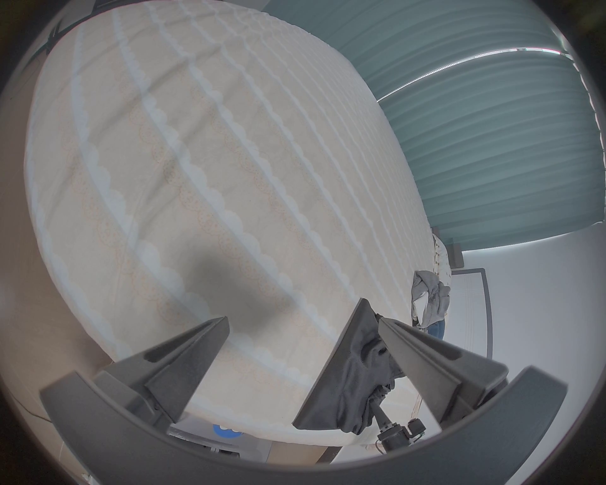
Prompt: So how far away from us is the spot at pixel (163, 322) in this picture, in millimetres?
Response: 98 millimetres

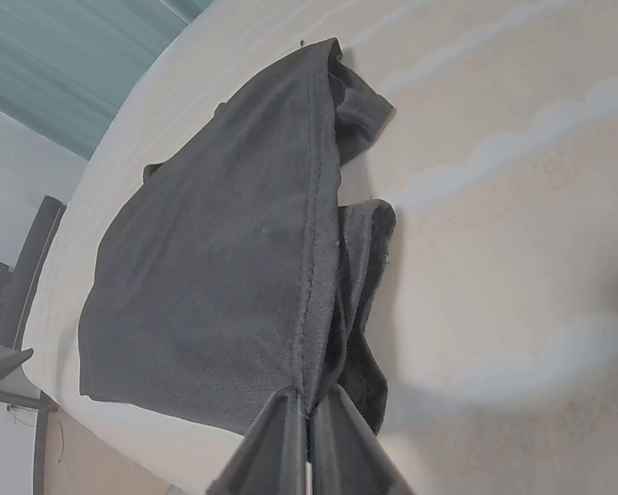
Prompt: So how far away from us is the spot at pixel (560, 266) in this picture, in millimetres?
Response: 76 millimetres

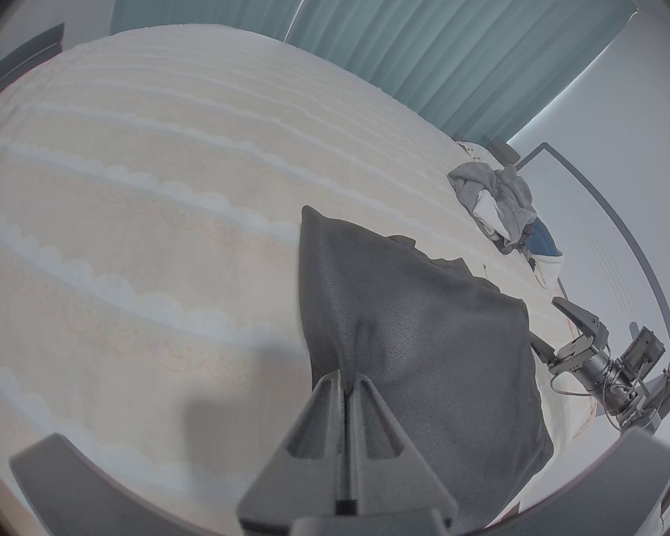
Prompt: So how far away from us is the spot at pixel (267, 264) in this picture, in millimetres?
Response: 127 millimetres

